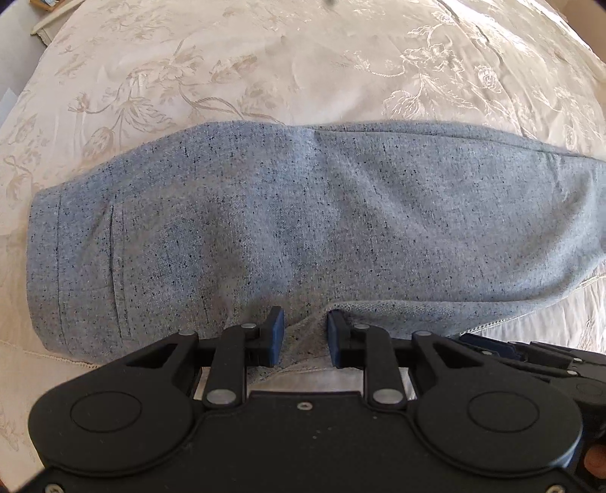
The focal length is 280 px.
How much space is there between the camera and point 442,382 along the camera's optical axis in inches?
2.43

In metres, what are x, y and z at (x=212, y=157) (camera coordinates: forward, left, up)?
(0.194, 0.073, 0.069)

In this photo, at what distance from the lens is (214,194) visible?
18.3cm

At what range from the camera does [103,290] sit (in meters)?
0.169

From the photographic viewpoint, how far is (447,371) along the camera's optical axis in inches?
2.61

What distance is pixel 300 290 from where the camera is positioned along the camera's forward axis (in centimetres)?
18.6

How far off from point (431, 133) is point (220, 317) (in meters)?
0.241

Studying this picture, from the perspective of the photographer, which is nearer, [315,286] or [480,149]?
[315,286]

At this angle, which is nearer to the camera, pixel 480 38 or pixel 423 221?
pixel 423 221

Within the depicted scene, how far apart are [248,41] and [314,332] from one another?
319 mm

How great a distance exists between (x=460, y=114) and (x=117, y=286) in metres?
0.357

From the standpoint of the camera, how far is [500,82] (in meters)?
0.278

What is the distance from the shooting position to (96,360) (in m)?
0.161

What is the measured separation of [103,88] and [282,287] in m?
0.333

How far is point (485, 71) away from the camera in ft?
0.917

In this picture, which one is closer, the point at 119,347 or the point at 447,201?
the point at 119,347

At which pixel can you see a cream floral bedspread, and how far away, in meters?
[264,68], 0.247 meters

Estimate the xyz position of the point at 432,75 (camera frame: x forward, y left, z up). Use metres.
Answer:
(0.263, -0.143, 0.205)
